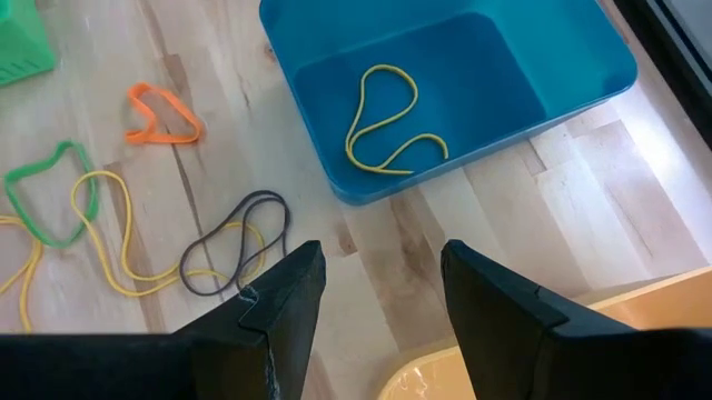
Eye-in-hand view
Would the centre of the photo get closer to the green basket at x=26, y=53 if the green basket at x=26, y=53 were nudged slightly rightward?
yes
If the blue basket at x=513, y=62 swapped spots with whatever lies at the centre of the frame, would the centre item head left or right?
right
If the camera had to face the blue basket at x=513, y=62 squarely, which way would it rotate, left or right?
right
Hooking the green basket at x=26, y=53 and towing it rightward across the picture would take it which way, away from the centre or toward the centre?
toward the centre
